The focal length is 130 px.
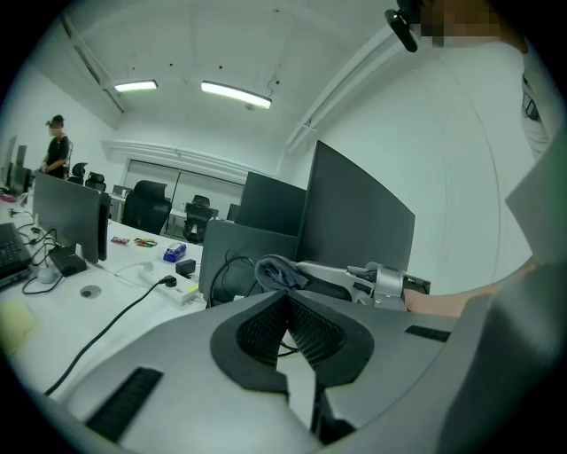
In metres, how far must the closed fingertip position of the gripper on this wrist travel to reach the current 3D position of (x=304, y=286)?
0.069

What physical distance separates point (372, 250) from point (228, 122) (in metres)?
3.774

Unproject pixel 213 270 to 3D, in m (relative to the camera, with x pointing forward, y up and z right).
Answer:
(0.330, -0.119, -0.195)

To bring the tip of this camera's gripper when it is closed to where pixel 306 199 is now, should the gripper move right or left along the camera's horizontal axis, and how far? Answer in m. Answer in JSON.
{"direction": "right", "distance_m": 0.031}

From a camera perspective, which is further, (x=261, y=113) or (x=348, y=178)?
(x=261, y=113)

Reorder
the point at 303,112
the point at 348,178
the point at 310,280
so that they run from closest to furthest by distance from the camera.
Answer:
the point at 310,280, the point at 348,178, the point at 303,112

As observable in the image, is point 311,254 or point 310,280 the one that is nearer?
point 310,280

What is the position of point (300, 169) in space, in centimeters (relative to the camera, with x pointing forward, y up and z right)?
(289.1, 129.1, 35.0)

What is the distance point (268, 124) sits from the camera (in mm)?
2703

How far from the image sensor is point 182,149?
7.091 feet

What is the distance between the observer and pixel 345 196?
27.0cm

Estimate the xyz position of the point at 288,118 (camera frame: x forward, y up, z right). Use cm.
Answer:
(245.2, 236.6, 6.5)

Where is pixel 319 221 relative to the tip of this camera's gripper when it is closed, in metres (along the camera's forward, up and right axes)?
(0.135, 0.063, 0.056)

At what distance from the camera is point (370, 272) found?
0.159m

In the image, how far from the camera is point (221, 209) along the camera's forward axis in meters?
3.157

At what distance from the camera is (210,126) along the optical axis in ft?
8.111

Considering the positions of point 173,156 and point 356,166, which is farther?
point 173,156

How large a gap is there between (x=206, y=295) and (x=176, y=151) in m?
3.386

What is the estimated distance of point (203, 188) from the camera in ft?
9.771

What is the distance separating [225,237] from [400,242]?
58.9 centimetres

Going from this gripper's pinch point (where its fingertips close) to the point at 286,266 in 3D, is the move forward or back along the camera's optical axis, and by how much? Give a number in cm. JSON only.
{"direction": "forward", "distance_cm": 6.5}

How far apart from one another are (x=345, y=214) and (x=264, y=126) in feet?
11.493

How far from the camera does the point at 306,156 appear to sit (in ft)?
9.022

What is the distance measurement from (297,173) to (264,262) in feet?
10.485

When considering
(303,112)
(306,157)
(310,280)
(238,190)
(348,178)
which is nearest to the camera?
(310,280)

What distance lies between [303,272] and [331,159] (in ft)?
0.743

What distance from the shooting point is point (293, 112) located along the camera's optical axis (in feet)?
7.308
